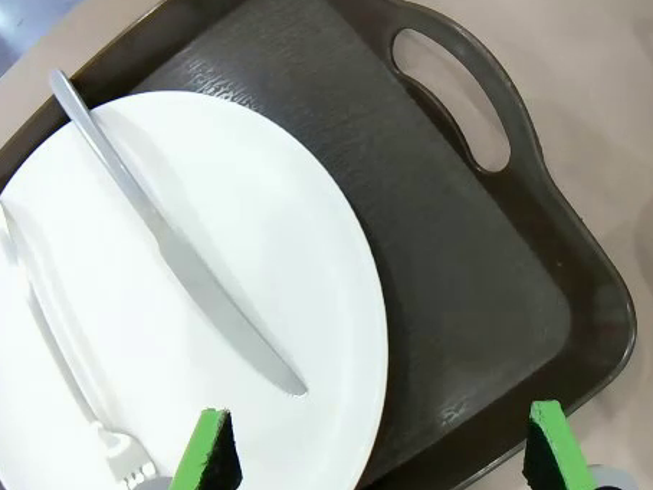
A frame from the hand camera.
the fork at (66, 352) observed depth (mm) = 251
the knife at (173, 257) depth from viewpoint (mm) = 244
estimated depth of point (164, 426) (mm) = 239
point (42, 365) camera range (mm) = 254
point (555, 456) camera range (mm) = 102
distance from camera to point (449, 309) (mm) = 231
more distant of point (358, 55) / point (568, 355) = point (358, 55)
